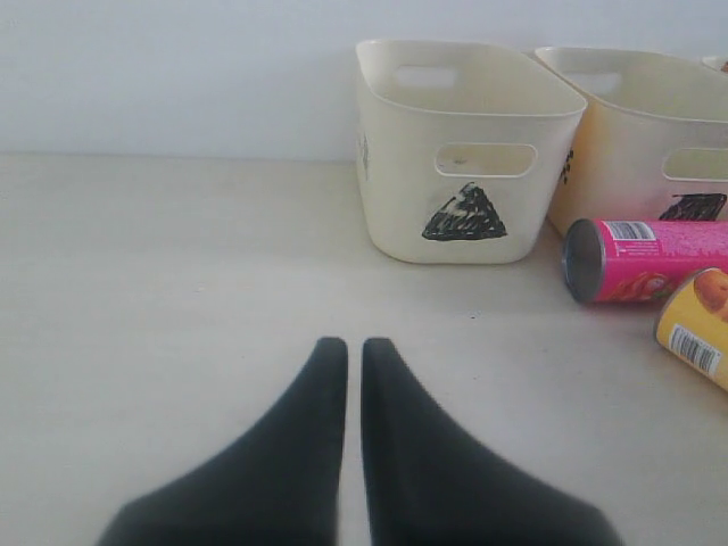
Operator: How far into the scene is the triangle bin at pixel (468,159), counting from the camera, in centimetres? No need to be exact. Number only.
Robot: 57
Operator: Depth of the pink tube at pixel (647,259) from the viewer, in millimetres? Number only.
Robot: 425
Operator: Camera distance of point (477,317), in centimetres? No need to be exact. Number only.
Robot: 44
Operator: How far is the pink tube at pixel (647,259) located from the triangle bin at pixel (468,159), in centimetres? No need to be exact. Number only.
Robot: 21
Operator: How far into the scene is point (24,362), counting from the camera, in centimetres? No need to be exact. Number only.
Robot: 37
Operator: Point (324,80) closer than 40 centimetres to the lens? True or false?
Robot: false
